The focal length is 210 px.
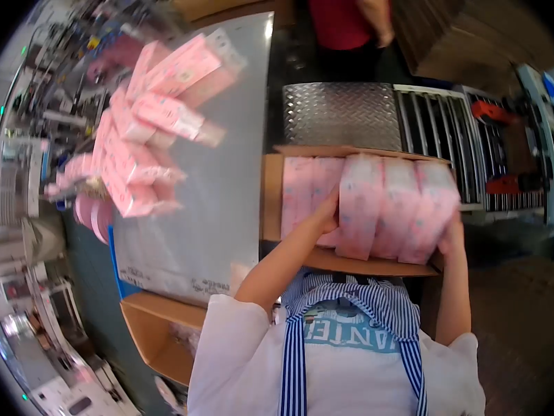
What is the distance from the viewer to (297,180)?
0.592 meters

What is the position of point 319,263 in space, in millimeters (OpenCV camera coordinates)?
(106, 139, 513)

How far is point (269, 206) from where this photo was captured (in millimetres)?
619

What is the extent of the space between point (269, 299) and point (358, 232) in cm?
24.9

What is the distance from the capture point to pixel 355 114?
2.566 feet

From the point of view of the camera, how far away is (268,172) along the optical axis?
0.603m

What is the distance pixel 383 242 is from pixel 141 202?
2.375 feet

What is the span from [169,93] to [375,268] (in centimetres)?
83.3

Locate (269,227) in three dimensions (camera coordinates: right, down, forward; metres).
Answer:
(-0.021, 0.057, 0.627)

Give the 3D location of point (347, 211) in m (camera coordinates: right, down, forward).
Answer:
(0.150, 0.008, 0.438)

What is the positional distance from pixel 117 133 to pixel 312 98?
77.9 centimetres

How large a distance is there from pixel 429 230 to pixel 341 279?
232mm

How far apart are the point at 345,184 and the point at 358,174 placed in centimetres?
3.4

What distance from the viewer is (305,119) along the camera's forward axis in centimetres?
83.2

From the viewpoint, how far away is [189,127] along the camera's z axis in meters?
0.565

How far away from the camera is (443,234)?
1.202ft

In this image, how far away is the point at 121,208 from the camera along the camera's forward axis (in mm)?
557

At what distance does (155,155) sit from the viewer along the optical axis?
687 mm
